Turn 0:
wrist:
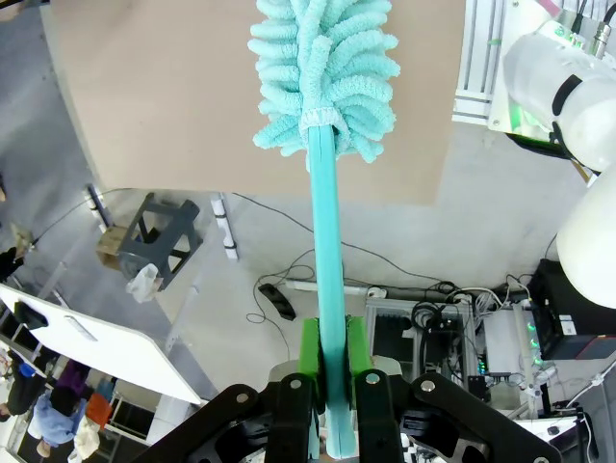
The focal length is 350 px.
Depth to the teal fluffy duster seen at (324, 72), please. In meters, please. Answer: 0.13 metres
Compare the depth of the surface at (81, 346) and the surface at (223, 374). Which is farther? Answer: The surface at (223, 374)
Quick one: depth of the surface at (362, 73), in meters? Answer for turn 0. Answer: 0.13 metres
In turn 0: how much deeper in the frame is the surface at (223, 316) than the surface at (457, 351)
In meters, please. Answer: 0.91 metres
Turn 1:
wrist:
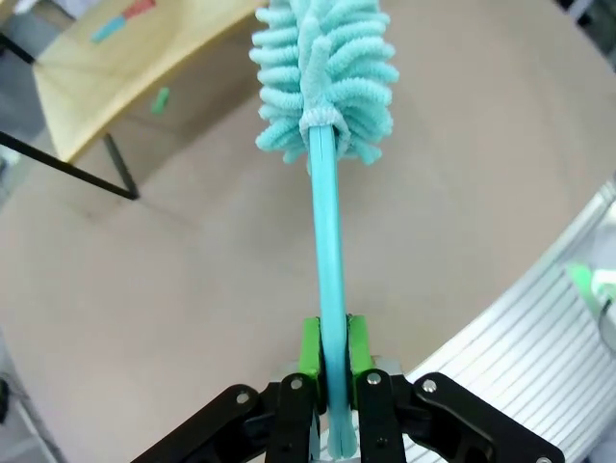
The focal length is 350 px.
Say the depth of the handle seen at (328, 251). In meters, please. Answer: 0.13 metres
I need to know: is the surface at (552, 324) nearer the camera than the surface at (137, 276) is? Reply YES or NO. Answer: NO
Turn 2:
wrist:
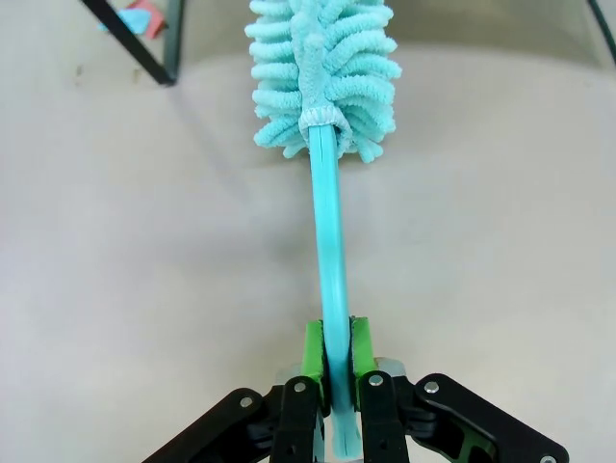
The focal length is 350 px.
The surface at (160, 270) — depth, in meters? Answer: 0.20 metres
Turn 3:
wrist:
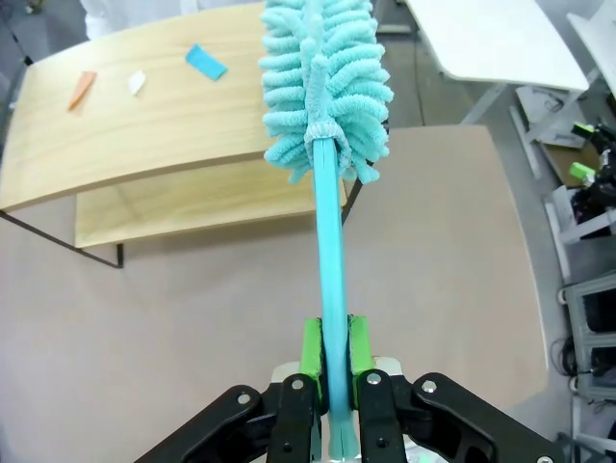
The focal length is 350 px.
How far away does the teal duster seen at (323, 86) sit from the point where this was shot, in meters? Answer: 0.13 metres
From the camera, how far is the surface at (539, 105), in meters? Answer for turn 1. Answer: 0.42 metres
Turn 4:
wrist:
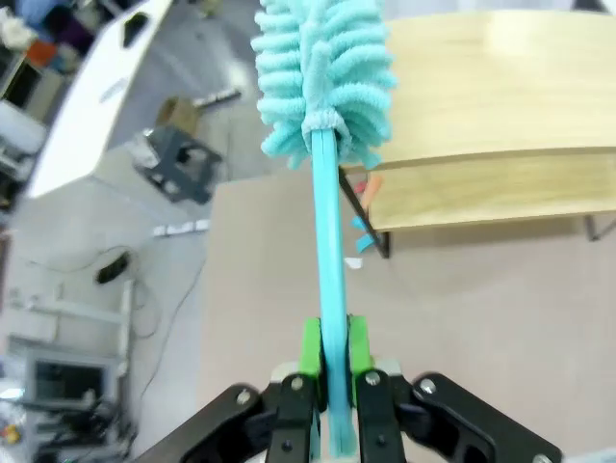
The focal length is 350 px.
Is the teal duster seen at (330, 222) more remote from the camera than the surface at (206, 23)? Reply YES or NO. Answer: NO
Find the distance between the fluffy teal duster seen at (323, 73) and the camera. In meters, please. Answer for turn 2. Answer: 0.13 metres
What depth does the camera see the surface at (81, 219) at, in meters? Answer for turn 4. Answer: 2.45 metres
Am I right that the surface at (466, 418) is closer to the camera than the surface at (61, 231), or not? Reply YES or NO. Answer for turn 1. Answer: YES
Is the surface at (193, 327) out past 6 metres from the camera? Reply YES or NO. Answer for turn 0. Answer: NO
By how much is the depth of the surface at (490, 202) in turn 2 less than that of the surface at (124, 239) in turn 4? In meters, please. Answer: 1.94 metres
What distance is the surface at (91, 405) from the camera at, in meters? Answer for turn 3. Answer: 0.51 metres
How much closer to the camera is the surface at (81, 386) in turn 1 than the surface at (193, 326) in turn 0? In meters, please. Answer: 2.35 metres
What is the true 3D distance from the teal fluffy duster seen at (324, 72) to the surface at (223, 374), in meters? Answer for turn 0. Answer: 3.64 metres
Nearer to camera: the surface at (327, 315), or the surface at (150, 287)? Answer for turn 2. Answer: The surface at (327, 315)
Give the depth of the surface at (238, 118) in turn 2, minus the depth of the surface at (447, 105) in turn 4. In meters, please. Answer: -0.09 metres
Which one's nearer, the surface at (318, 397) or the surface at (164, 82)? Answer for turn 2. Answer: The surface at (318, 397)
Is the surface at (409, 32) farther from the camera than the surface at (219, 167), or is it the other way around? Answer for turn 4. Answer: The surface at (219, 167)
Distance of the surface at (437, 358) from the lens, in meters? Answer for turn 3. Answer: 0.58 metres
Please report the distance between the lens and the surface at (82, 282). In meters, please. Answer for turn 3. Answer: 0.56 metres
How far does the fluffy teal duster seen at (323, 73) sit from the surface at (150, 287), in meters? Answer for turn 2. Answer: 0.16 metres
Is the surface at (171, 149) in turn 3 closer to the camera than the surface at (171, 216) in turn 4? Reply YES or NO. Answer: YES
